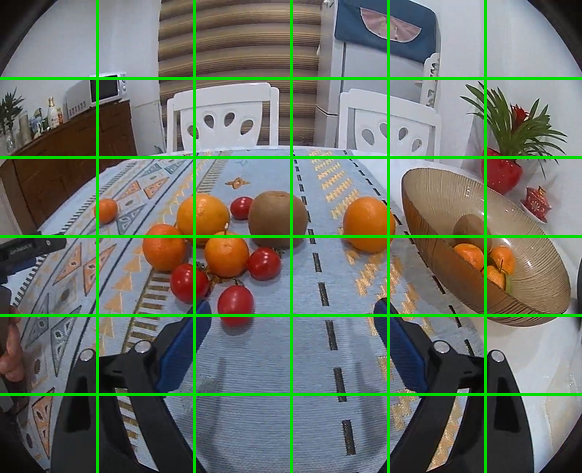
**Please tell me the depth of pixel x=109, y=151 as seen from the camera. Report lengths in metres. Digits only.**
1.094

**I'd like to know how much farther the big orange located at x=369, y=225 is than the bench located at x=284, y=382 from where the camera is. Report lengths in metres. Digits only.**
0.076

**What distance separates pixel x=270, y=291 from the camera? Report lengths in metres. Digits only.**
0.191

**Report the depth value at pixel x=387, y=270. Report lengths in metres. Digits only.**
0.214

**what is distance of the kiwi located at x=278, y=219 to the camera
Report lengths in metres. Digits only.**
0.204

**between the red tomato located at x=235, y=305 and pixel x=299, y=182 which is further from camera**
pixel x=299, y=182

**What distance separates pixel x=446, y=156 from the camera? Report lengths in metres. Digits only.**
0.633

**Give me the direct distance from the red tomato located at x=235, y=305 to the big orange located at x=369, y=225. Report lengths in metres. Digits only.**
0.140

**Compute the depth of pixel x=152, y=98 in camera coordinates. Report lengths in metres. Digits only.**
1.303

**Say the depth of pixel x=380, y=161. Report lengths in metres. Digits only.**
0.476

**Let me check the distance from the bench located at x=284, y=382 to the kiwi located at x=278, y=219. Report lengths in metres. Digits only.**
0.137

